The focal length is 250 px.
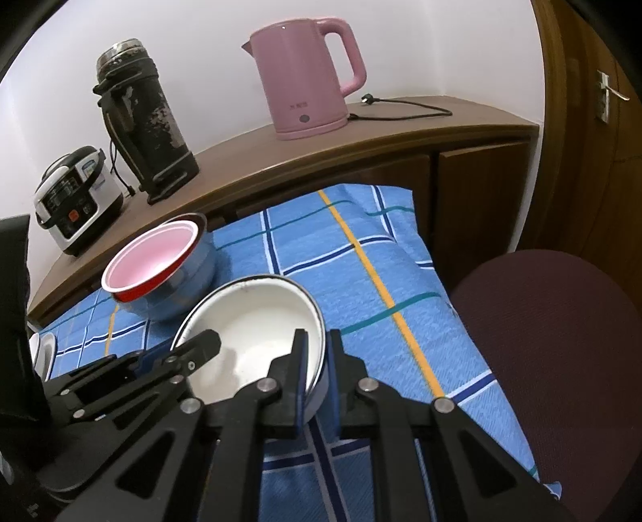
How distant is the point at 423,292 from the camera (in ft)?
0.589

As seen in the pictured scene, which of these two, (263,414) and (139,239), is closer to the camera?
(263,414)

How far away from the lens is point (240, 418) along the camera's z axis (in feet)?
0.191

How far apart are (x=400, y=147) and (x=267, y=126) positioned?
404 mm

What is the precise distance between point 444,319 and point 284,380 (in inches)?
5.06

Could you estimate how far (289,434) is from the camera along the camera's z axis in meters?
0.062

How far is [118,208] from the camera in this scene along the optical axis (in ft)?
1.359

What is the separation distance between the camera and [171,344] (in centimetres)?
13.6

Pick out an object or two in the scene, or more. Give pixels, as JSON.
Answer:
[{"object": "maroon chair seat", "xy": [555, 361]}]

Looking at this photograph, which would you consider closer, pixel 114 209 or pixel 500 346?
pixel 500 346

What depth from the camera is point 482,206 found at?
452 millimetres

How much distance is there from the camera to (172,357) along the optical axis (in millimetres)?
111

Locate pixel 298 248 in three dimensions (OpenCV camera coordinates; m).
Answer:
(-0.022, -0.013, 0.247)

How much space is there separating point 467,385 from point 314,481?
0.109 m

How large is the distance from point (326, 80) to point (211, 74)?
0.371m

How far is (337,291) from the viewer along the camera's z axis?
201 millimetres

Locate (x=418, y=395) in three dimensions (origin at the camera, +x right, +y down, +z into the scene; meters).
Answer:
(0.060, 0.081, 0.127)

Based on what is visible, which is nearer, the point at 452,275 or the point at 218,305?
the point at 218,305
